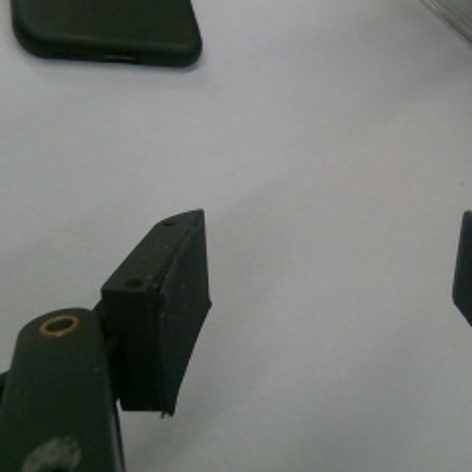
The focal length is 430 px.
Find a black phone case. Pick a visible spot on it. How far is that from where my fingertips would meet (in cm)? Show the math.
Where the fingertips would meet: at (327, 243), depth ≈ 11.2 cm
Black phone case: at (136, 32), depth ≈ 18.9 cm
Forward = object depth − fingertip depth = 18.9 − 11.2 = 7.7 cm
Right of the fingertips ≈ -7.8 cm
Down from the fingertips ≈ -9.3 cm
Straight-line distance = √(forward² + right² + down²) = √(7.7² + (-7.8)² + (-9.3)²) = 14.4 cm
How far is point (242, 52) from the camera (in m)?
0.222
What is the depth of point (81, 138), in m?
0.167
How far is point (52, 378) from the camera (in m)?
0.058
